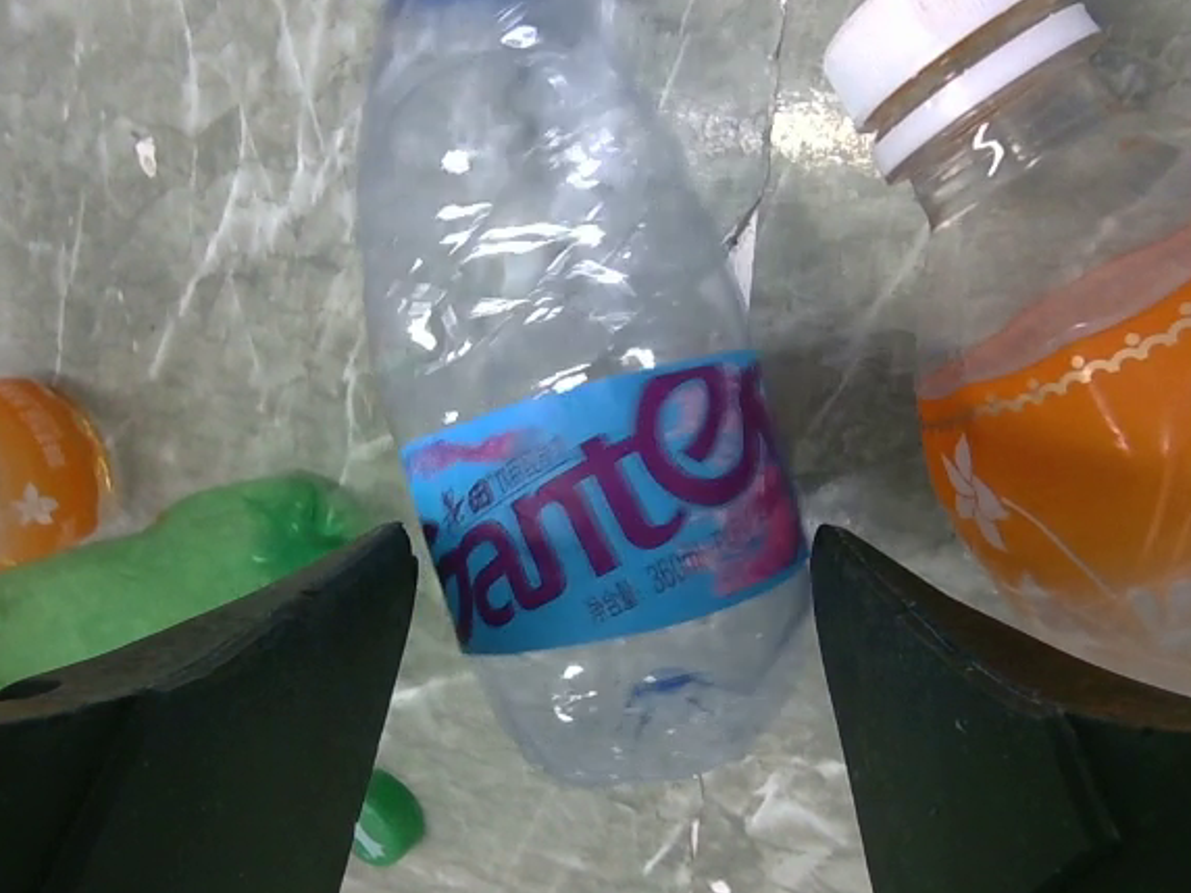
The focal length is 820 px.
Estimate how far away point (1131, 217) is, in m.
0.09
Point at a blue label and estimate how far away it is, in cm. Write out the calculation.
Pixel: (619, 506)
Opposite edges: (434, 559), (778, 463)
Size in the image = sqrt((778 - 434)^2 + (559 - 463)^2) = 357 px
Physical size ≈ 6.0 cm
Distance = focal length * physical size / size in the image = 820 * 6.0 / 357 = 13.8 cm
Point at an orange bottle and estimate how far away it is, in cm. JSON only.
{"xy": [32, 461], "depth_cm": 25.7}
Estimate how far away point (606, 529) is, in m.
0.13
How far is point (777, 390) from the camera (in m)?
0.17
